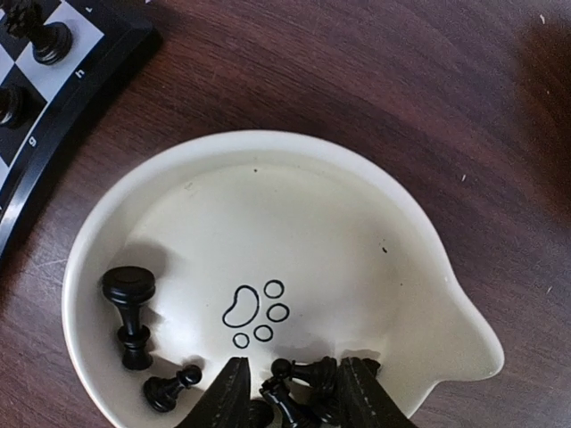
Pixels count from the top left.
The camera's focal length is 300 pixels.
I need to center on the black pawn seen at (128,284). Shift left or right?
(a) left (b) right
(a)
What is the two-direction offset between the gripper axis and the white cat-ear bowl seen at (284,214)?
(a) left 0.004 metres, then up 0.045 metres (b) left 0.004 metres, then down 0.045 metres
(a)
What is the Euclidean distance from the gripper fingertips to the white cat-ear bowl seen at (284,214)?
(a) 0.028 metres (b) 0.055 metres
(b)
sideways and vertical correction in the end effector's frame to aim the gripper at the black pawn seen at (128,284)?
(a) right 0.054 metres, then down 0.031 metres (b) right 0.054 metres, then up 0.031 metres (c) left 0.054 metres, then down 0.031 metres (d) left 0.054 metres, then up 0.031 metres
(d)
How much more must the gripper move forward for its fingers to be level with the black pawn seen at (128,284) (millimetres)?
7 millimetres.
